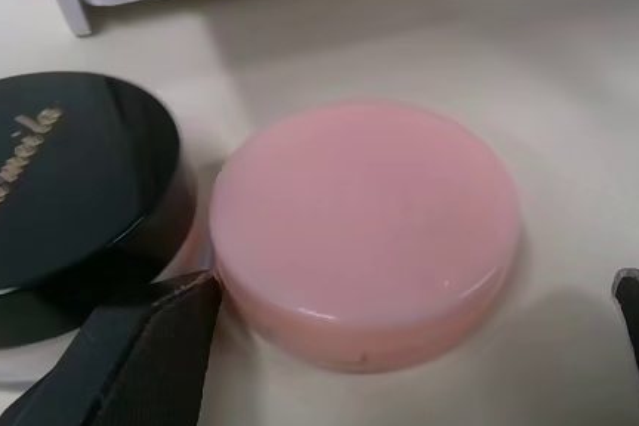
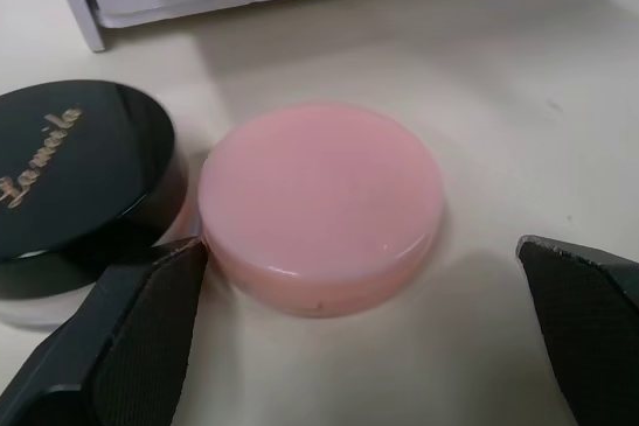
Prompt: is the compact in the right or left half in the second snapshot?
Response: left

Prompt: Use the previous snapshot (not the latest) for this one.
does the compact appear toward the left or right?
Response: left

